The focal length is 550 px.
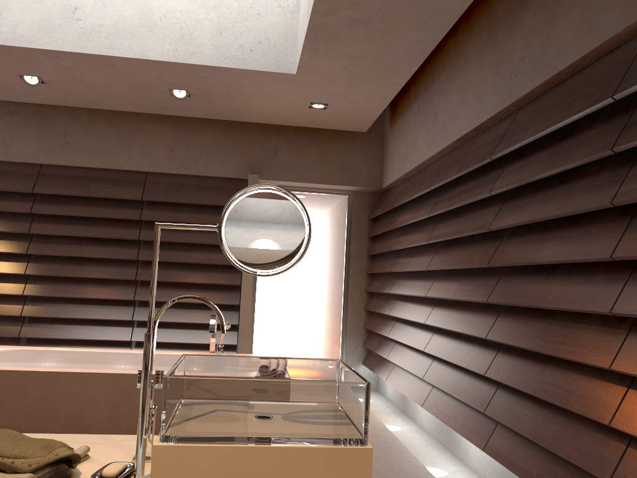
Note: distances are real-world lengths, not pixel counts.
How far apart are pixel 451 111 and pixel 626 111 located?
1.82 meters

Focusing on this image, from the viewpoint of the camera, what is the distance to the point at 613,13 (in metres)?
2.10

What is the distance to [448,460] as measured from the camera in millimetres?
3494

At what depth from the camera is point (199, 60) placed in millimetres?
3892

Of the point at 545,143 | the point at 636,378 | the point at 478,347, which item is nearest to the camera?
the point at 636,378

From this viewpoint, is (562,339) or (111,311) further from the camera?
(111,311)

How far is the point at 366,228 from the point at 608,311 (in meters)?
3.97

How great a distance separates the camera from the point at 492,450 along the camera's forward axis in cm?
273

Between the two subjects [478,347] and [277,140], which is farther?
[277,140]

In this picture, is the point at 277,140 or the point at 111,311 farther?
the point at 277,140

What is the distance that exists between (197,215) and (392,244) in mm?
1893

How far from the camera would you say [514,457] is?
254 centimetres

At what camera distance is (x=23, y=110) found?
5222 mm

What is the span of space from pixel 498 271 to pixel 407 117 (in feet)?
7.45

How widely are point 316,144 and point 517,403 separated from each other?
357 cm

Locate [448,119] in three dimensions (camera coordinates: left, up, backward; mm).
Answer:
(-902, 829, -3820)

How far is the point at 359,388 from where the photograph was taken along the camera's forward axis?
1.11 meters

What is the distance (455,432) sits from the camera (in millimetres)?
3628

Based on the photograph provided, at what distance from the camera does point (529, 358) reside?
256 cm

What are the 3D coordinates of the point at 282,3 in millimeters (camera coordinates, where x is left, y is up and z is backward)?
(260, 1710, -4006)

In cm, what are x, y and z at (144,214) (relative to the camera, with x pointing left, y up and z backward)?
(165, 23, -525)

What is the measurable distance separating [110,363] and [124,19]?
2350mm

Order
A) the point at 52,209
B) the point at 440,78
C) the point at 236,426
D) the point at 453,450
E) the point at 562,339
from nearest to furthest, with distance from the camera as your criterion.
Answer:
the point at 236,426, the point at 562,339, the point at 453,450, the point at 440,78, the point at 52,209
